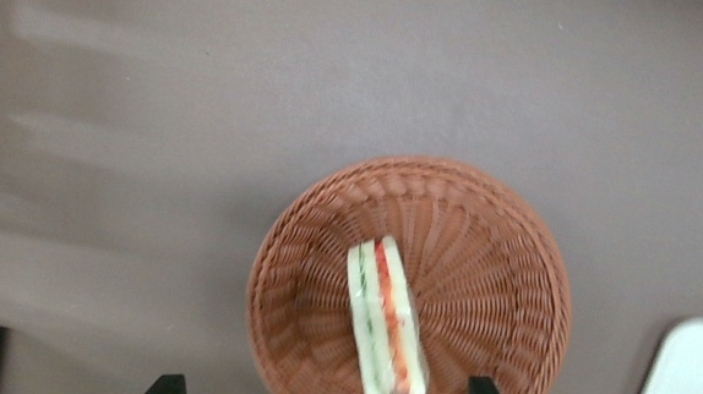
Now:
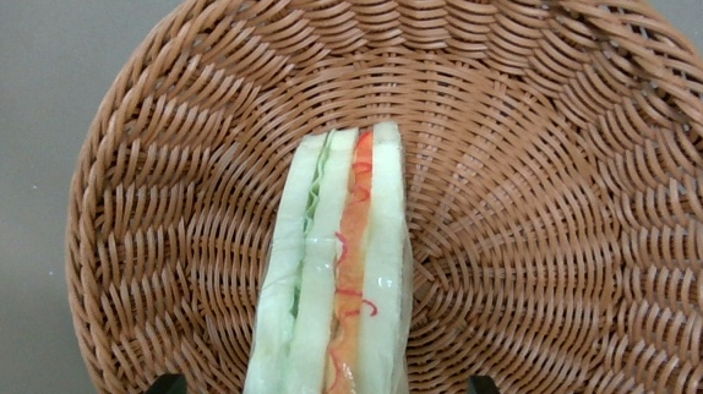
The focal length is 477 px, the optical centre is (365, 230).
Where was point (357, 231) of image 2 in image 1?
[387, 292]
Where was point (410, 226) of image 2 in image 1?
[407, 279]
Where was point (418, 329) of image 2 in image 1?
[421, 329]
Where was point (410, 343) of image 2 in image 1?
[419, 336]
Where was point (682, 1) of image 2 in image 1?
[509, 150]
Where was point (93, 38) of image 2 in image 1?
[224, 216]
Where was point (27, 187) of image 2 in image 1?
[197, 300]
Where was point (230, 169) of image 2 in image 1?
[311, 269]
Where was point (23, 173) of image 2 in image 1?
[194, 292]
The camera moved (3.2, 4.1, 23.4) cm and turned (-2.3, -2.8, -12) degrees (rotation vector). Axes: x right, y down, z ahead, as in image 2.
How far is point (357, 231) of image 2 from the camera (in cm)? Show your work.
In image 1: (387, 292)
Lens distortion: small
Corrected for the turn = (387, 292) rotated by (2.3, 2.8, 12) degrees = (399, 279)
Parallax in y = 279 - 231 = 48 px
Pixels from centre = 279 - 230 = 49 px
Depth = (focal length * move down - pixels from centre * move ahead) / parallax = (477 * 4.1 - 49 * 23.4) / 48 = (1955.7 - 1146.6) / 48 = 809.1 / 48 = 16.9 cm
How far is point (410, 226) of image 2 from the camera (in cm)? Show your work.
In image 1: (407, 279)
Lens distortion: small
Corrected for the turn = (407, 279) rotated by (2.3, 2.8, 12) degrees = (421, 270)
Parallax in y = 270 - 226 = 44 px
Pixels from centre = 270 - 230 = 40 px
Depth = (focal length * move down - pixels from centre * move ahead) / parallax = (477 * 4.1 - 40 * 23.4) / 44 = (1955.7 - 936) / 44 = 1019.7 / 44 = 23.2 cm
